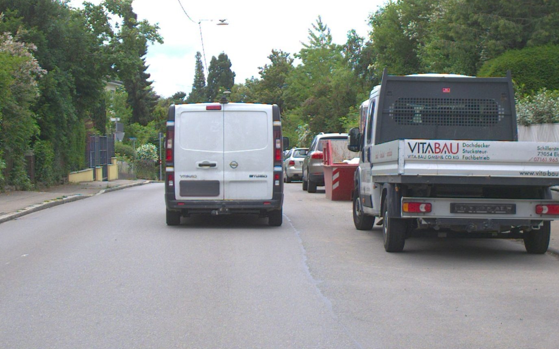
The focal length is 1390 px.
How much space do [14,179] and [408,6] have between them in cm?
1348

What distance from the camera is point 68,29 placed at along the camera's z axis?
4509cm

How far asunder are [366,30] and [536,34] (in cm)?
1911

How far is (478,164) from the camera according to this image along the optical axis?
1589 cm

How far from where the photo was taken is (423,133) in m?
19.3

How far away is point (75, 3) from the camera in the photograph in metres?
46.4

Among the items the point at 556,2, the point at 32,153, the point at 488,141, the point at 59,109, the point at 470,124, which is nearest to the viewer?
the point at 488,141

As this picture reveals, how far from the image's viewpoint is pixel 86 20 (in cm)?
4538

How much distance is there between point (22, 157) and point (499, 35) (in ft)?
42.7

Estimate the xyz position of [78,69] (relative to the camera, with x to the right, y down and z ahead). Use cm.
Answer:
(-649, -338, 4478)

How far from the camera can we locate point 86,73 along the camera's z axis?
44650 mm

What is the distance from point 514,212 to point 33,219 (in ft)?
34.2

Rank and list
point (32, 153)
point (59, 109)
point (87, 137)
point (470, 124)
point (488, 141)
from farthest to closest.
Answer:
1. point (87, 137)
2. point (59, 109)
3. point (32, 153)
4. point (470, 124)
5. point (488, 141)

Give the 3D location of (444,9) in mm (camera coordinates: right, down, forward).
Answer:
(4484, -4451, 37952)

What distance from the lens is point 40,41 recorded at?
1449 inches

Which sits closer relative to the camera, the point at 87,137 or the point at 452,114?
the point at 452,114

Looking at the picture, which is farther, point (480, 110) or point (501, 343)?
point (480, 110)

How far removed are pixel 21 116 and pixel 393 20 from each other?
13.9 metres

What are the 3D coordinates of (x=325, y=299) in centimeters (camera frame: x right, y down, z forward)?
(40, 108, 1219)

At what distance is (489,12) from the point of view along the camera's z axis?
34.0m

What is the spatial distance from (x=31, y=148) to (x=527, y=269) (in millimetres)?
24725

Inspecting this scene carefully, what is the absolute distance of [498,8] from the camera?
34.3m

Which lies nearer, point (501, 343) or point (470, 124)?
point (501, 343)
